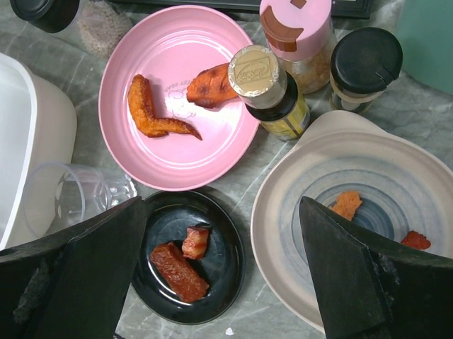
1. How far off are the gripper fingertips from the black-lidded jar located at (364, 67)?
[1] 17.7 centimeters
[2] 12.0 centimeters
2
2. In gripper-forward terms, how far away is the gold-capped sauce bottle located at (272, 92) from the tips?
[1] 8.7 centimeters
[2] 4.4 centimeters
2
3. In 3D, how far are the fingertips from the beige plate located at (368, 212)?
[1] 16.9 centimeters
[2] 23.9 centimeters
1
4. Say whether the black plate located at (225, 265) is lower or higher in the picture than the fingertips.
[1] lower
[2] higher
1
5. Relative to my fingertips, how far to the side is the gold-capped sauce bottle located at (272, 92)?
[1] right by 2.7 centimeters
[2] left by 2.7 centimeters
1
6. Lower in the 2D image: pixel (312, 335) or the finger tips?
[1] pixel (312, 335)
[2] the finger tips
1
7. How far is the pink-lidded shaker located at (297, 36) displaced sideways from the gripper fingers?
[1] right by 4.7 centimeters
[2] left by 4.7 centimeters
1
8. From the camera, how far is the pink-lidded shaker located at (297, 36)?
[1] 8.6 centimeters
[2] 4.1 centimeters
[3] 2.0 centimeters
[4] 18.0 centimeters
4
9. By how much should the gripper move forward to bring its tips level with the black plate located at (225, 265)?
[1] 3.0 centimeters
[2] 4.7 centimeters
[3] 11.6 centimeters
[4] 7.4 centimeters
1
